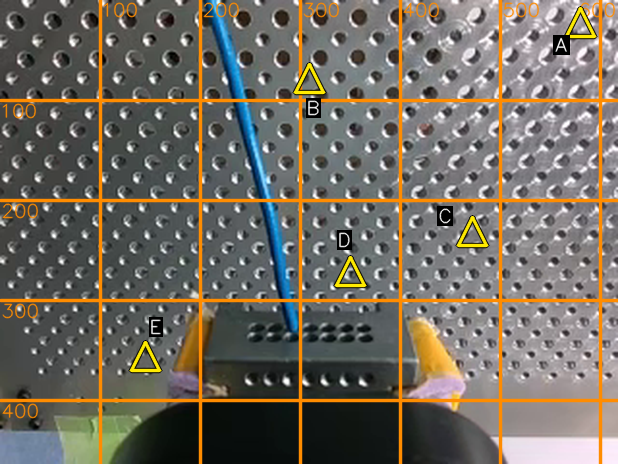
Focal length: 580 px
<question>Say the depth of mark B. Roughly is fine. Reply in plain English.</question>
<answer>It's about 31 centimeters away.</answer>
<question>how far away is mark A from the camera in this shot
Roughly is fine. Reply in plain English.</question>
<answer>The depth is 30 centimeters.</answer>
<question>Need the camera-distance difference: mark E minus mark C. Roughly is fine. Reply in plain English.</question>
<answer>That's about 6 centimeters.</answer>
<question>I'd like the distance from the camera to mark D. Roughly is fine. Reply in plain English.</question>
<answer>Looks like 38 centimeters.</answer>
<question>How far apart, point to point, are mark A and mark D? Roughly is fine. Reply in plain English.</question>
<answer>Roughly 19 centimeters.</answer>
